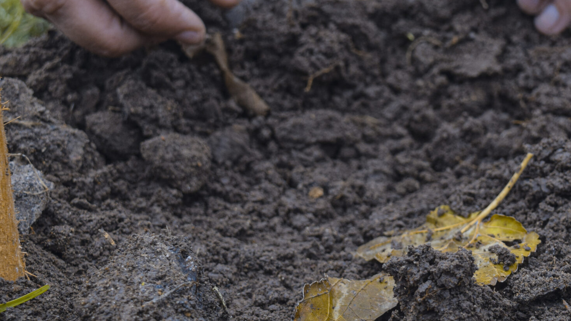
Does the gap between the lens and the curled yellow leaf @ column 462, row 232 exceed 0.3 metres? True or false? True.
Does the clod of dirt @ column 140, row 305 fall at a range of less than 0.4 metres from the camera? True or false? True.
Compute the depth of the surface at column 425, row 106 in camera coordinates. Give it in meters. Just the number. 0.475
What's the camera depth reading for the surface at column 154, row 124? Give it in meters. Just the number. 0.428
Could you estimate how far the surface at column 566, row 6 is from the camera? Give it in meters. Just the number. 0.491
Need depth of the surface at column 248, row 270 from the camera. Give it in meters. Just the number. 0.373
